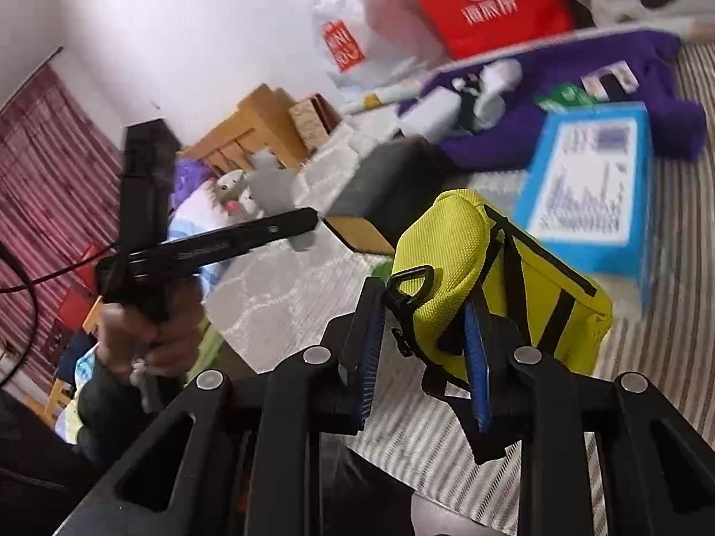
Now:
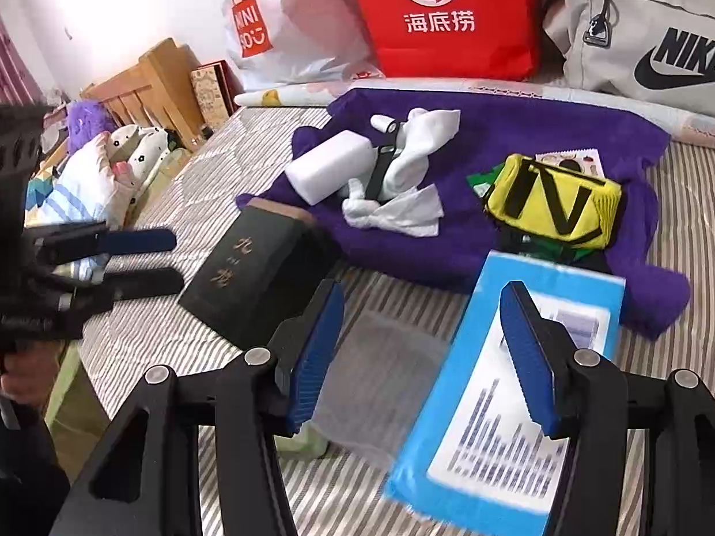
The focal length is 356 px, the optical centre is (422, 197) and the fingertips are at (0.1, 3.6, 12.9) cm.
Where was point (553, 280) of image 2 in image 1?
[593, 113]
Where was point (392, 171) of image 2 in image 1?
[478, 107]
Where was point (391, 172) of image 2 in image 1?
[478, 108]
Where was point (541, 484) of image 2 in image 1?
[613, 222]
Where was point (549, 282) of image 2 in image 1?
[590, 115]
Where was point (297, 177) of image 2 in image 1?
[409, 126]
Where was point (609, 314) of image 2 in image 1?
[636, 124]
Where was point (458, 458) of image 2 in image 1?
[546, 218]
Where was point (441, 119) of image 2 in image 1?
[506, 67]
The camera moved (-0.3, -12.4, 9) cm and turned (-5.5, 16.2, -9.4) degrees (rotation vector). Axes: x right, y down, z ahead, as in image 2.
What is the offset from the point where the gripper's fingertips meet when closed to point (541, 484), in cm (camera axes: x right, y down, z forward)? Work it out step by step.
Same point in image 1: (613, 222)
Lens distortion: too large to triangulate
Estimated depth ≈ 11.7 cm
Right of the camera ≈ 5.5 cm
Down from the camera ≈ 13.2 cm
From the fingertips = (right, down, depth) - fingertips = (5.5, 13.2, 11.7) - (0.1, 3.6, 12.9) = (5.4, 9.6, -1.2) cm
Between the fingers? no
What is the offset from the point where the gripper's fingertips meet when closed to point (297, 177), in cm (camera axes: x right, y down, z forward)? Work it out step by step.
Same point in image 1: (409, 126)
Lens distortion: small
With the camera's turn undone = (409, 126) rotated by (5.5, -16.2, 9.4) degrees = (319, 75)
Shift in y = 75 - 177 = -102 px
Pixels from centre = 75 - 197 = -122 px
Depth = (focal length × move down - pixels from centre × move ahead) / shift = (356 × (-12.4) - (-122) × 9) / (-102) = (-4414.4 - (-1098)) / (-102) = -3316.4 / (-102) = 32.5 cm
Right of the camera ≈ -12.0 cm
Down from the camera ≈ -1.9 cm
From the fingertips = (right, down, depth) - fingertips = (-12.0, -1.9, 32.5) - (0.1, 3.6, 12.9) = (-12.1, -5.5, 19.6) cm
Between the fingers? no
